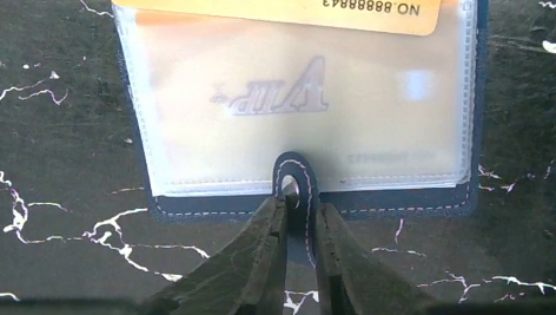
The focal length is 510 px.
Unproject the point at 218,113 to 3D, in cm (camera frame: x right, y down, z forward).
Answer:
(-1.7, -1.3, 14.7)

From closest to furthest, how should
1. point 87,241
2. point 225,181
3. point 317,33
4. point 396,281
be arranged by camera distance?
point 396,281 < point 317,33 < point 225,181 < point 87,241

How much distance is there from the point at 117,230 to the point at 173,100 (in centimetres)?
5.7

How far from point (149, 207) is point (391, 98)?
0.086 meters

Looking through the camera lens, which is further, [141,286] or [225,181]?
[141,286]

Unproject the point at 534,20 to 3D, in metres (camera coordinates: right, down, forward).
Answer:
(0.071, -0.038, 0.136)

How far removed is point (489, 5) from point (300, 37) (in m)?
0.053

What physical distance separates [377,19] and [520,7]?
4.1 centimetres

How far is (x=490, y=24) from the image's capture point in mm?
138

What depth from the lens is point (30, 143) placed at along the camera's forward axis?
0.556ft

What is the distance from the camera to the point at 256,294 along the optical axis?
3.21 inches

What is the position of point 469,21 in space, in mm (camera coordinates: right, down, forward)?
(51, -36, 132)

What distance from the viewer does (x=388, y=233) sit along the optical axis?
0.166 m

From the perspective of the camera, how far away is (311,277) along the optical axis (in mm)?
177

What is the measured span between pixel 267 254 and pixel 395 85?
0.064 metres

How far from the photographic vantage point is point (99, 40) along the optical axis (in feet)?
0.504

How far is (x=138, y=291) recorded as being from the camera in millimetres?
187

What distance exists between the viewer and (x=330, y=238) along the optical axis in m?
0.110

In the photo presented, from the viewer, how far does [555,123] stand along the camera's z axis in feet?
0.479

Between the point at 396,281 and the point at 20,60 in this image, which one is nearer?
the point at 396,281

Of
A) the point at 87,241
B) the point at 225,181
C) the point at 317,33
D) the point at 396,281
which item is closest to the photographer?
the point at 396,281

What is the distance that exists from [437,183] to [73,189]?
118 millimetres

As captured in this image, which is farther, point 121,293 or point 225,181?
point 121,293
